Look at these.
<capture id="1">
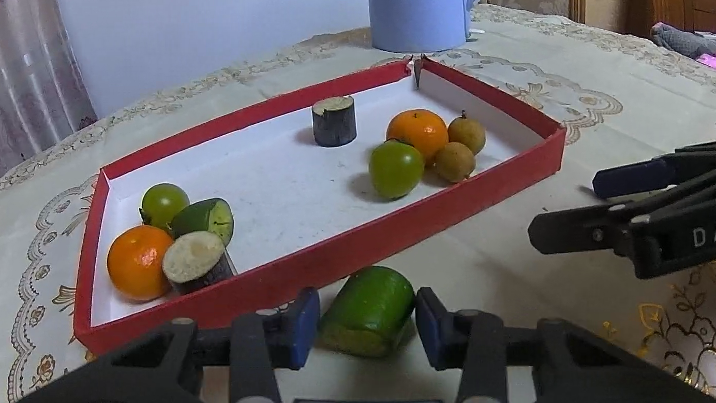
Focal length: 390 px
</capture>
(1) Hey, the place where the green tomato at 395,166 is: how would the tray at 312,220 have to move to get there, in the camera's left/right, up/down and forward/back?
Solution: right: 4.9 centimetres, up: 3.2 centimetres and back: 0.4 centimetres
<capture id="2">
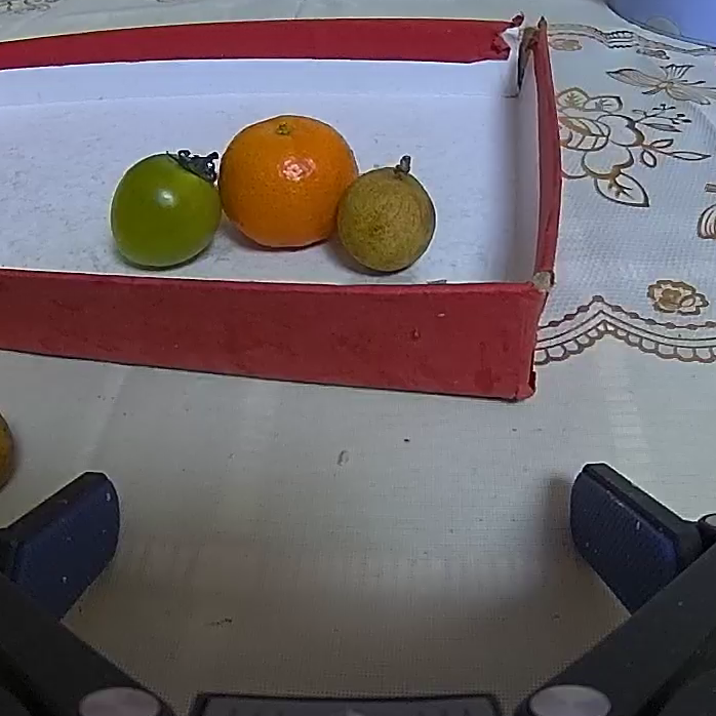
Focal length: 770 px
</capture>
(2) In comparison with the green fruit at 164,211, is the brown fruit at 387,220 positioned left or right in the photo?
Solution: right
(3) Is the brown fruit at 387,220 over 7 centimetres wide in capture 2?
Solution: no
